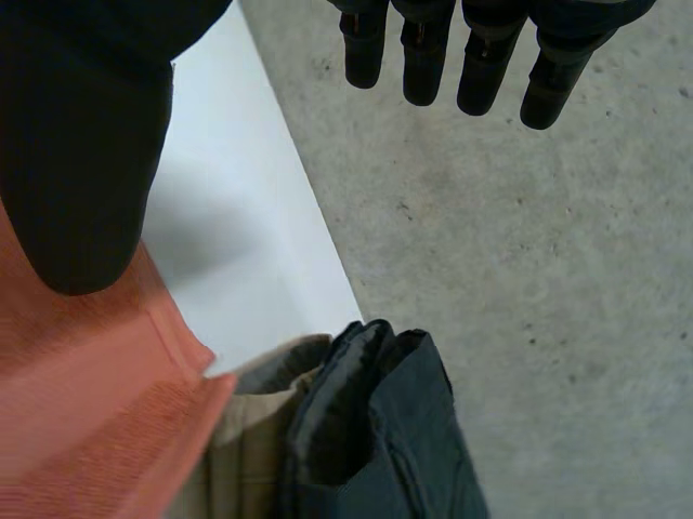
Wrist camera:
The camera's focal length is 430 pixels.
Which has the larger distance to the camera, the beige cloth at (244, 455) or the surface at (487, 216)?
The surface at (487, 216).
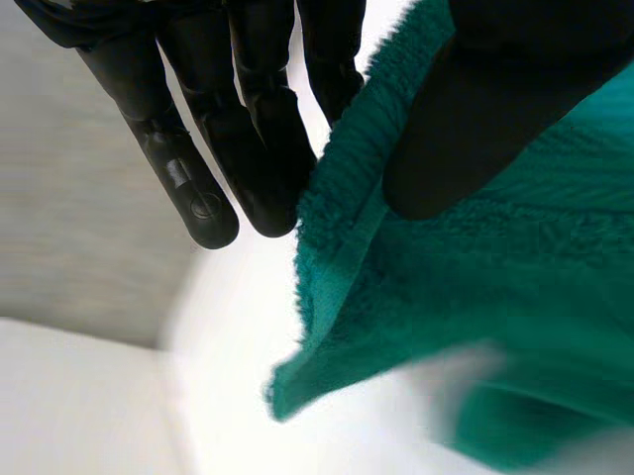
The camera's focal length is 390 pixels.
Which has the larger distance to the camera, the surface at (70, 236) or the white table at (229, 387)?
The surface at (70, 236).
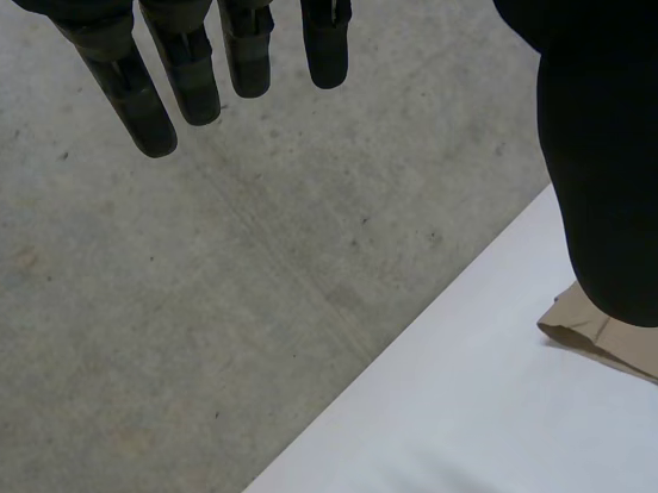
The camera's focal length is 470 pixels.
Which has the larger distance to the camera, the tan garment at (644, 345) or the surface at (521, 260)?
The surface at (521, 260).
